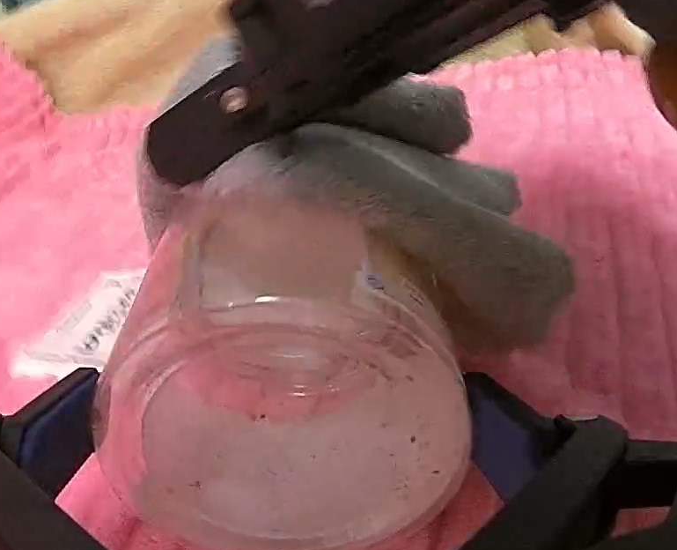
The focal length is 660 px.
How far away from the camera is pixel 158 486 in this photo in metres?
0.12

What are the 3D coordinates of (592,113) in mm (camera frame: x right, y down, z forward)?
(139, -85, 330)

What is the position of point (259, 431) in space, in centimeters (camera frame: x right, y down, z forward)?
(-1.4, 2.9, 12.0)

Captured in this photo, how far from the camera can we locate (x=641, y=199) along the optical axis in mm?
249

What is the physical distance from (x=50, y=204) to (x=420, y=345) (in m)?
0.38

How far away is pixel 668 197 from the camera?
246mm

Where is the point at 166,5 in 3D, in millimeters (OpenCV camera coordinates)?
(-139, -220, 495)

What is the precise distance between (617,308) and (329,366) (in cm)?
12.6

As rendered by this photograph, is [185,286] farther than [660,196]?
No

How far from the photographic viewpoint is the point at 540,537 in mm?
70

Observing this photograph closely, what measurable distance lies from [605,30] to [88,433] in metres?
0.42

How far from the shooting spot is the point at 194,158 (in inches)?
5.95

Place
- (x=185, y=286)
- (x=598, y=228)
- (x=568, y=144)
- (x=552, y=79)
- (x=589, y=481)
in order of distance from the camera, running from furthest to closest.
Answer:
(x=552, y=79) → (x=568, y=144) → (x=598, y=228) → (x=185, y=286) → (x=589, y=481)

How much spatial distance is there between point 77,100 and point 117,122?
0.209 ft

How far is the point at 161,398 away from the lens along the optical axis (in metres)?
0.12

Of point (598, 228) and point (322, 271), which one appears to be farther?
point (598, 228)

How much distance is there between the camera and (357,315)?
0.362 ft

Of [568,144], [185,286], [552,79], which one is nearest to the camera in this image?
[185,286]

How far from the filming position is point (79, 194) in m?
0.43

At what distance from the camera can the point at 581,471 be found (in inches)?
3.30

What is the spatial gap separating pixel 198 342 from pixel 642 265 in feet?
0.55

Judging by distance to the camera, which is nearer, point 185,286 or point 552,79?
point 185,286

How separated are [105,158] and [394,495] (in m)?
0.43
